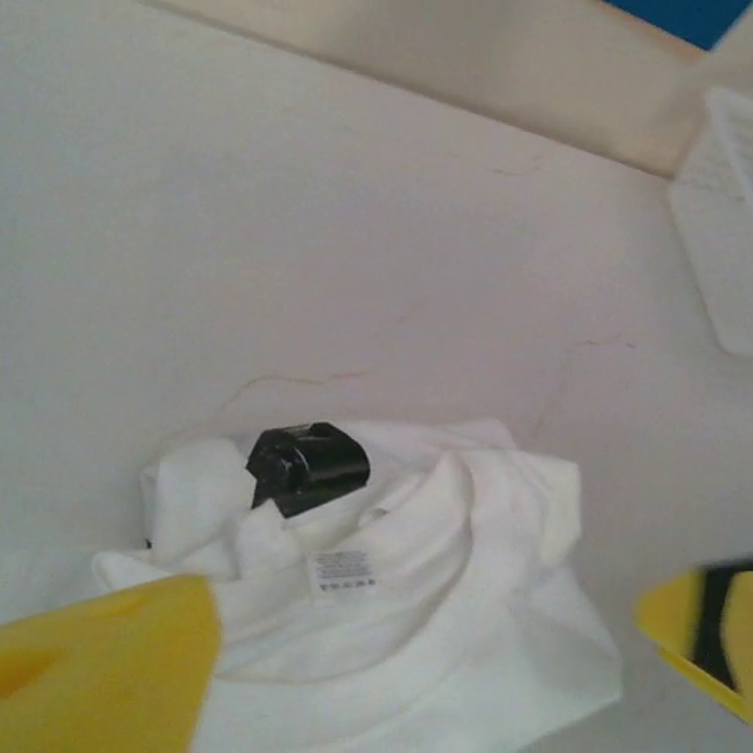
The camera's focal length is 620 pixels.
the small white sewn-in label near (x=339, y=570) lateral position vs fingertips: 5 cm left.
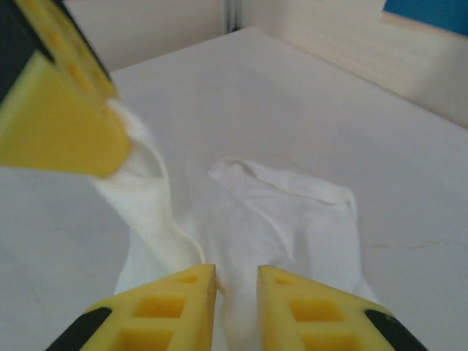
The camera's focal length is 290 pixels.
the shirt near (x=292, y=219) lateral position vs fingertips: 7 cm right.
